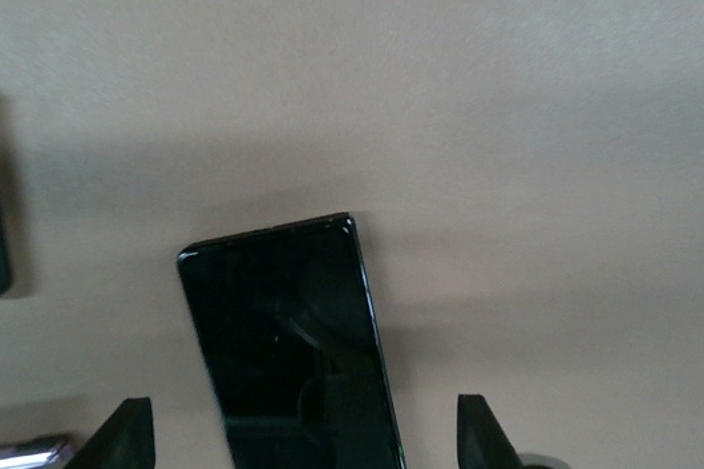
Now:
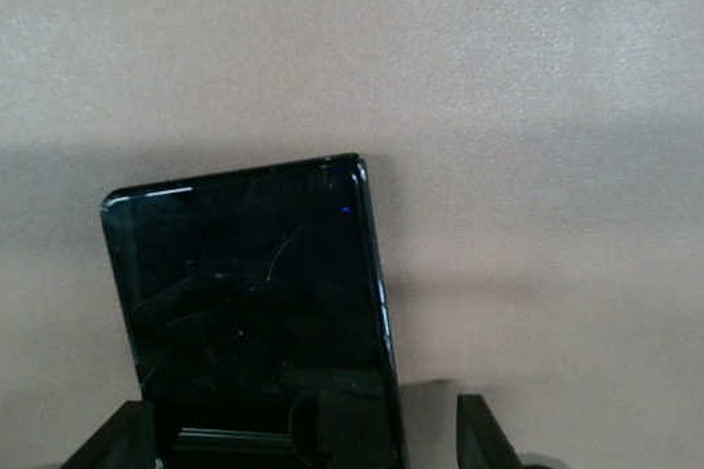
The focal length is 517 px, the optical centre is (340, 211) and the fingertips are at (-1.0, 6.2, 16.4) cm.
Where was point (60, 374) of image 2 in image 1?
[152, 370]
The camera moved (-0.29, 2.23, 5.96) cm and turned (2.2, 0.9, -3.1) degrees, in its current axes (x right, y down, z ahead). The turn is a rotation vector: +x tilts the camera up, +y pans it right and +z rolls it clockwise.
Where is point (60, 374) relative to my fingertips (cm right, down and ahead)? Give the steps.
Match in image 1: (152, 370)
Lens distortion: small
Corrected for the turn = (152, 370) rotated by (-2.2, -0.9, 3.1) degrees = (131, 382)
Parallax in x = 131 − 60 = 71 px
Pixels from centre = 131 − 340 = -209 px
Depth = (focal length × move right − pixels from centre × move ahead) ÷ parallax = (517 × (-0.29) − (-209) × 5.96) ÷ 71 = (-149.93 − (-1245.64)) ÷ 71 = 1095.71 ÷ 71 = 15.4 cm
Right of the camera = (x − centre x) × depth ÷ focal length = (60 − 340) × 15.4 ÷ 517 = -8.3 cm
Down from the camera = (y − centre y) × depth ÷ focal length = (374 − 211) × 15.4 ÷ 517 = 4.9 cm
From the fingertips = (right, down, depth) − fingertips = (-8.3, 4.9, 15.4) − (-1.0, 6.2, 16.4) = (-7.3, -1.3, -1.0) cm
Would the fingertips close on that exact spot? no
